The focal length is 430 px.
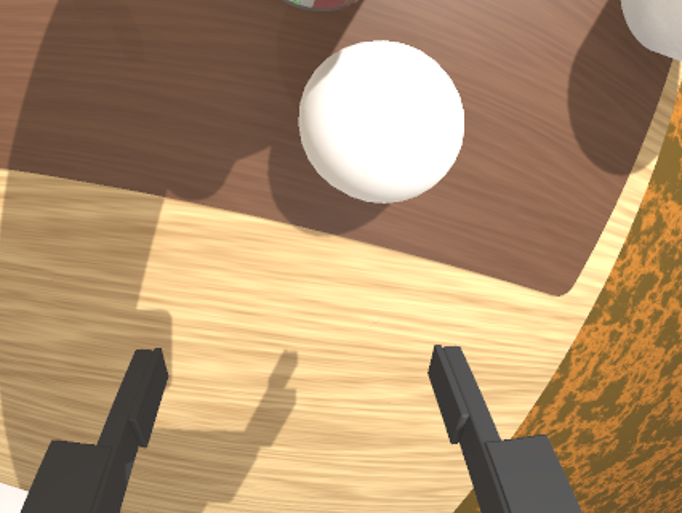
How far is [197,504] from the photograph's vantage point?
1.131ft

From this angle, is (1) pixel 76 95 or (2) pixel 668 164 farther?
(2) pixel 668 164

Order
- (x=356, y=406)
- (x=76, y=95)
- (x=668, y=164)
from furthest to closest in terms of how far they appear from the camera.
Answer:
(x=668, y=164) > (x=356, y=406) > (x=76, y=95)

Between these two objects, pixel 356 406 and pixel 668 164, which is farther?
pixel 668 164

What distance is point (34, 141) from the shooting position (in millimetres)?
182

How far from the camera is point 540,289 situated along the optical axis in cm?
25.6

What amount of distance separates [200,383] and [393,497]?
8.77 inches

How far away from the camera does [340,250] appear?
0.234 metres

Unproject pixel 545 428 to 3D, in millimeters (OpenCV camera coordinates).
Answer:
(820, 652, 1458)

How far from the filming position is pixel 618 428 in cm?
154.8

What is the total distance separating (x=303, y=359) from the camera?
267 millimetres

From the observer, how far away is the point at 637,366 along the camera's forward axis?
53.49 inches

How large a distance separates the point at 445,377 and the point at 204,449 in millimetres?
274

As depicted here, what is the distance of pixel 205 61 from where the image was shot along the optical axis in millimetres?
179

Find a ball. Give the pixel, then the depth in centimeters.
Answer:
(381, 121), 13.6 centimeters

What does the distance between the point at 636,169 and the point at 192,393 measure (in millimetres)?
333

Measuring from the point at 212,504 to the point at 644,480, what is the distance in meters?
2.745

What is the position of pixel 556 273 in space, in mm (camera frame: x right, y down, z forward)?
(139, 8, 251)
